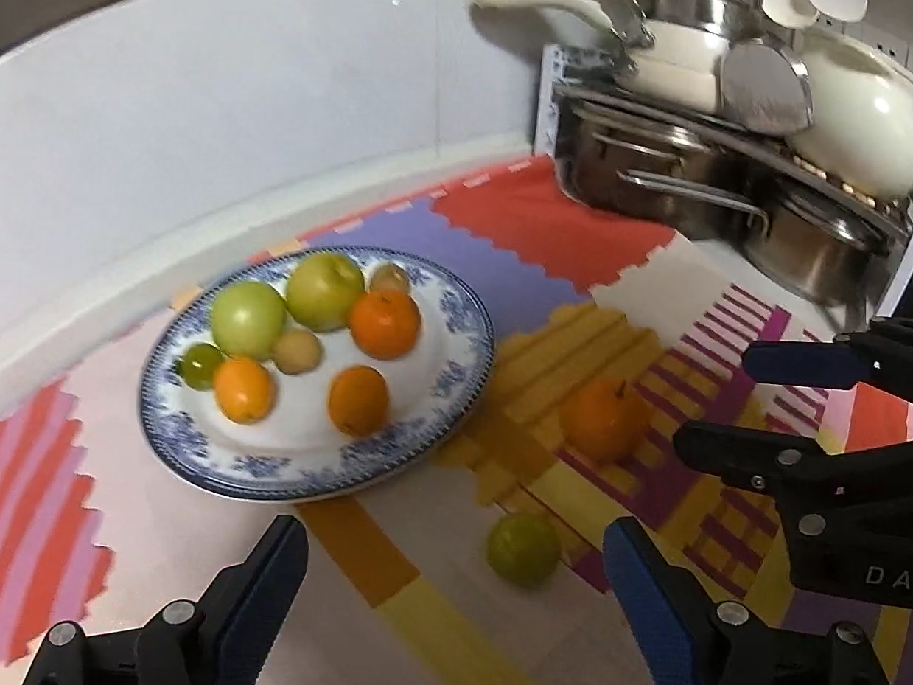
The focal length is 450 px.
Give your best guess for how wide the green fruit seen at (524, 548) is. 2.9 cm
I'm trying to figure out if the blue-and-white plate or the green fruit seen at (524, 548) is closer to the camera. Which? The green fruit
What's the depth of the green apple seen at (323, 288) in this frame? 24.8 cm
